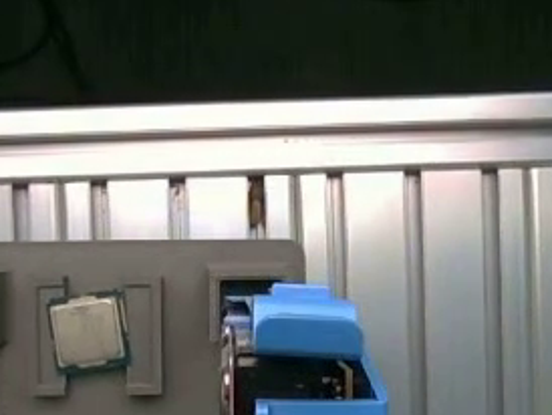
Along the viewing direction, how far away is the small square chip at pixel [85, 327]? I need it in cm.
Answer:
37.9 centimetres.
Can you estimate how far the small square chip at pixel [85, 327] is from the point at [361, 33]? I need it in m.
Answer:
0.996 metres.
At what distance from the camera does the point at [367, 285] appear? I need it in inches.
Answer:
16.1 inches.
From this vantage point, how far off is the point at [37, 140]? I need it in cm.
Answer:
40.5 centimetres.
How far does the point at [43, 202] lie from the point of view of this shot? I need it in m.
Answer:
0.403 metres.
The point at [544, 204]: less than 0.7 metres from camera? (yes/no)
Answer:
Yes.
